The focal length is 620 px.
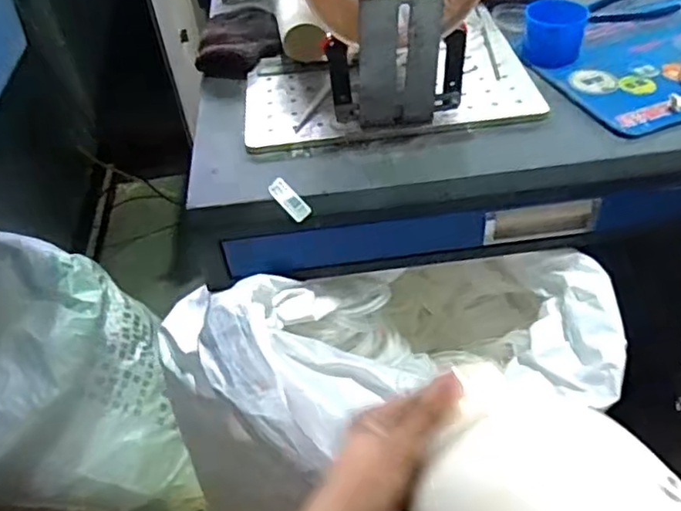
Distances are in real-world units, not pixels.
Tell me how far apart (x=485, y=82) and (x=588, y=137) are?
0.393 feet

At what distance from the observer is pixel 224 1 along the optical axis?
834 mm

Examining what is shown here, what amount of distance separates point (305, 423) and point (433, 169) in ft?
0.83

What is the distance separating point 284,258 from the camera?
1.914 feet

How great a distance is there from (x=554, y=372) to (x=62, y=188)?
112.2cm

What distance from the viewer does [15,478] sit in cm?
87.9

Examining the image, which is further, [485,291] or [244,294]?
[485,291]

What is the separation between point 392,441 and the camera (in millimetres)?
356

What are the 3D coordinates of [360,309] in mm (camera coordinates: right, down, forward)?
(20, 53, 610)

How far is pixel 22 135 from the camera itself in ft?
3.94

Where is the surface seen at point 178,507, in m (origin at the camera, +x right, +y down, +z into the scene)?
(-0.256, 0.397, 0.989)

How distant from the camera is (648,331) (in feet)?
3.09

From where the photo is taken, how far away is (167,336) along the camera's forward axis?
1.790 feet

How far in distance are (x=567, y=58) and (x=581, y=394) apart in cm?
34.7

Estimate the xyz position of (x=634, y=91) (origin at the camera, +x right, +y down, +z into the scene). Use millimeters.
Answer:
(292, -163, 605)

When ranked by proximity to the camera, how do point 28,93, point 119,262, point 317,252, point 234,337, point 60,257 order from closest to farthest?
point 234,337, point 317,252, point 60,257, point 28,93, point 119,262

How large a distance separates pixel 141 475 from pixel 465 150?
28.50 inches

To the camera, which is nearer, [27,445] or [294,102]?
[294,102]

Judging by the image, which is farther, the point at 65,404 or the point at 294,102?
the point at 65,404

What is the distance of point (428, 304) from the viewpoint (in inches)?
27.39

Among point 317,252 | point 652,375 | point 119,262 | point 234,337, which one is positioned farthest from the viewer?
point 119,262

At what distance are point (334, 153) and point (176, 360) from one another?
233 millimetres

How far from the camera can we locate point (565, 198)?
0.57m
